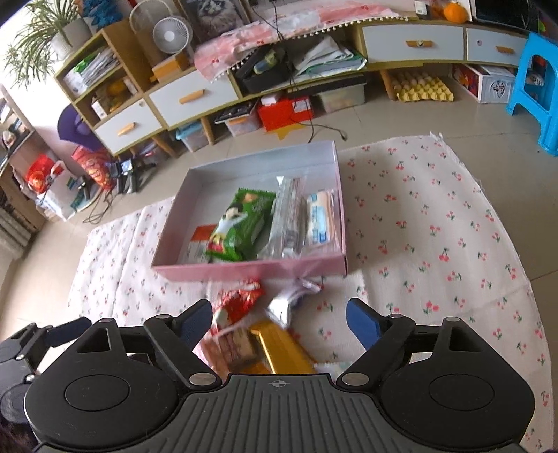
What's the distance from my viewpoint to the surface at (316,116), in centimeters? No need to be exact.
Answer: 105
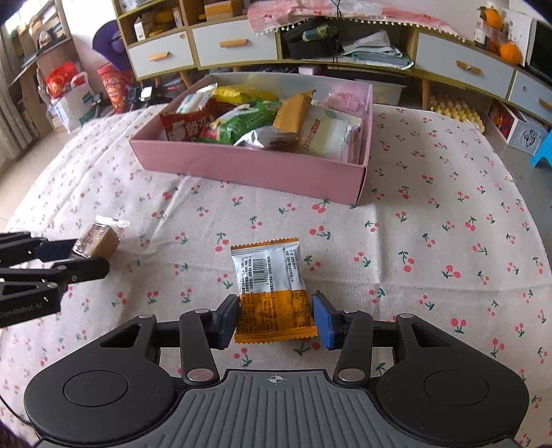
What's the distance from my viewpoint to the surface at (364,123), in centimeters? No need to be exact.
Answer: 24
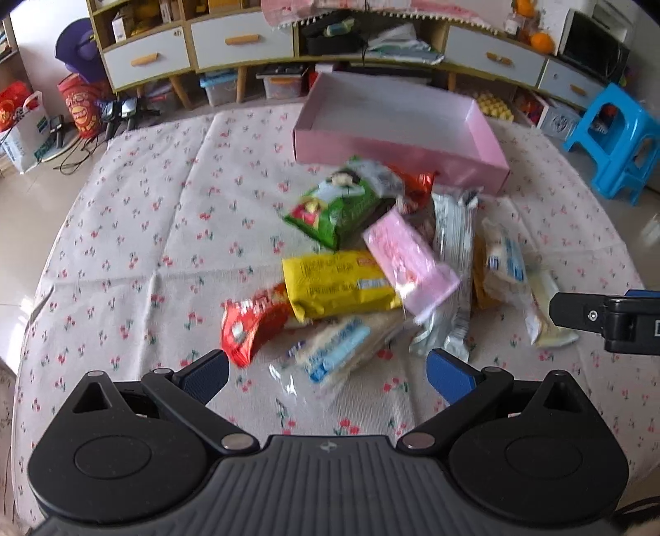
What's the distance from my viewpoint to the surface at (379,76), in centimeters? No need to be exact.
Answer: 97
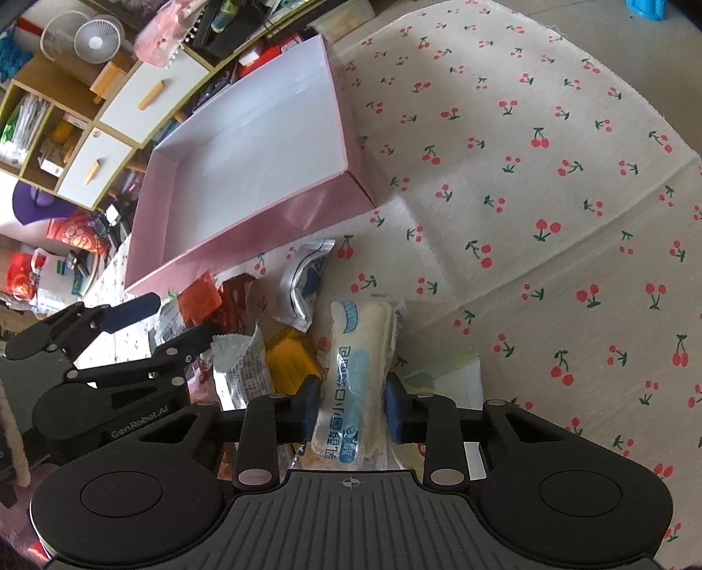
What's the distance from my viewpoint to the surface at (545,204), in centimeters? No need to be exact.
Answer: 16
